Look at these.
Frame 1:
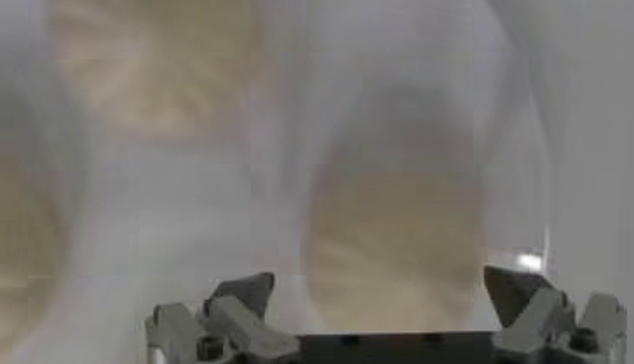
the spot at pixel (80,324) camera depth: 249 millimeters
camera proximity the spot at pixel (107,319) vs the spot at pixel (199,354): the spot at pixel (199,354)
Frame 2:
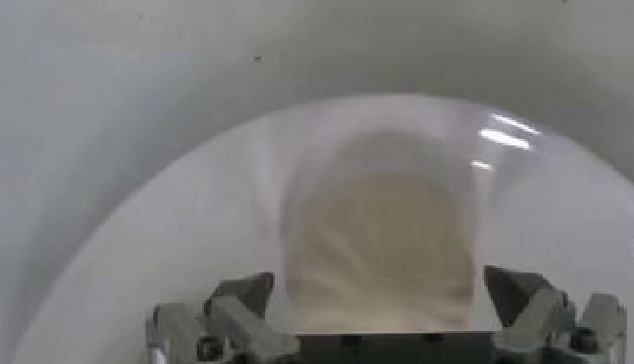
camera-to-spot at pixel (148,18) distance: 267 millimeters
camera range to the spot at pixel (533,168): 248 millimeters
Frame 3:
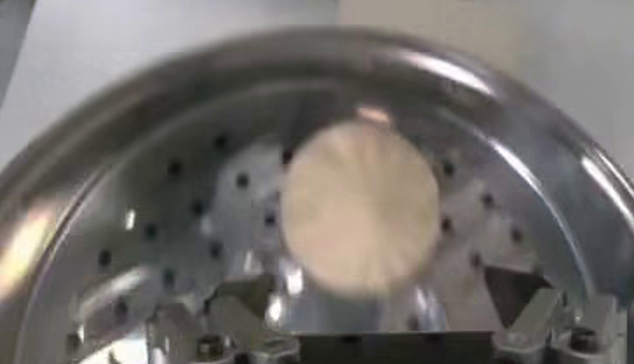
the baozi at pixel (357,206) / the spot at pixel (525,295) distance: 91 millimeters
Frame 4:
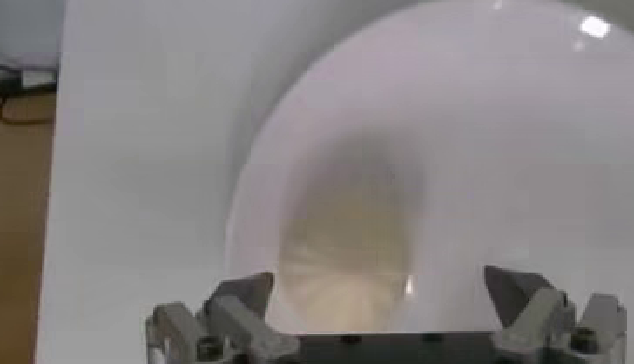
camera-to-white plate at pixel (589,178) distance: 346 millimeters
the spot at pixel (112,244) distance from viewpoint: 362 millimeters
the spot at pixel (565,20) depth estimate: 322 millimeters
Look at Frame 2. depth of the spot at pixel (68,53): 264 millimeters
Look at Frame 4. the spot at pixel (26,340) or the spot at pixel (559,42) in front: the spot at pixel (559,42)
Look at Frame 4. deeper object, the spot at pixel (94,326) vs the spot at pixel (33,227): the spot at pixel (33,227)
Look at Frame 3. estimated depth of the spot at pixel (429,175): 264 millimeters
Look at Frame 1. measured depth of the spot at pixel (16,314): 235 millimeters
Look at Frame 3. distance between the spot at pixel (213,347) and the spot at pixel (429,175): 142 millimeters
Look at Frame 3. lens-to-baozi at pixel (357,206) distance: 261 millimeters
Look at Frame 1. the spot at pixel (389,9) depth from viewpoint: 243 millimeters
